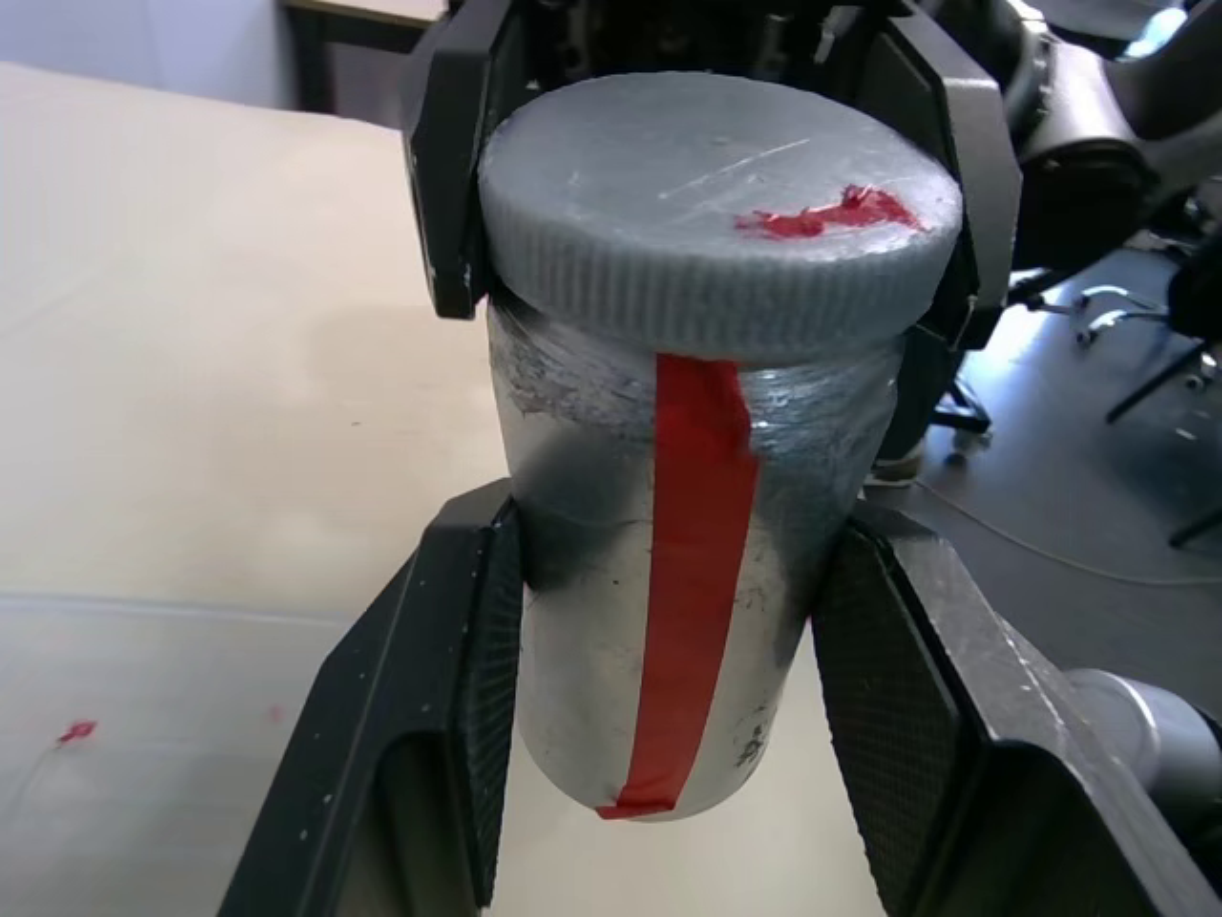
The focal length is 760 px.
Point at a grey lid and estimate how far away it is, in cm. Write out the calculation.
Location: (625, 186)
Opposite edges: (480, 185), (952, 247)
Size in pixels = √((952 − 480)² + (247 − 185)²) = 476 px
Real size ≈ 4.3 cm
Distance = focal length × real size ÷ size in pixels = 760 × 4.3 ÷ 476 = 6.9 cm
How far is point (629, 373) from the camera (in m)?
0.07
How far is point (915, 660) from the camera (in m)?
0.07
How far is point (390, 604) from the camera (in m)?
0.07
